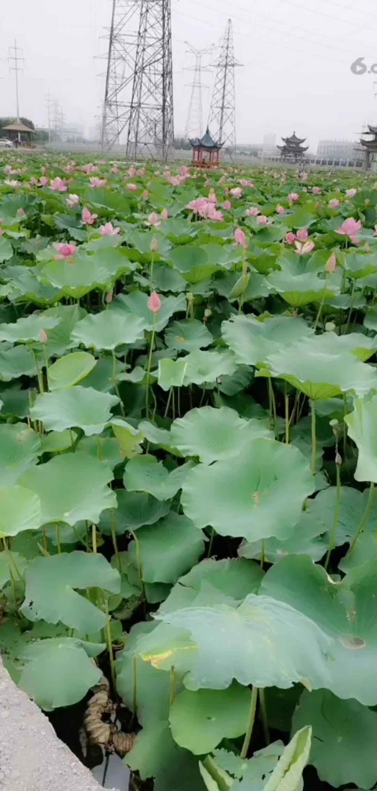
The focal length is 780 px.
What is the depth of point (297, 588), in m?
2.275
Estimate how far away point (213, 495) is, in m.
2.555
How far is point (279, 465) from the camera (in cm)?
257.9
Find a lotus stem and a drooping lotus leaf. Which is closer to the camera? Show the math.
Lotus stem: pixel (250, 721), depth: about 203.7 cm
Drooping lotus leaf: pixel (250, 645), depth: about 179.1 cm
Depths: 179.1 < 203.7
Closer to the camera: drooping lotus leaf
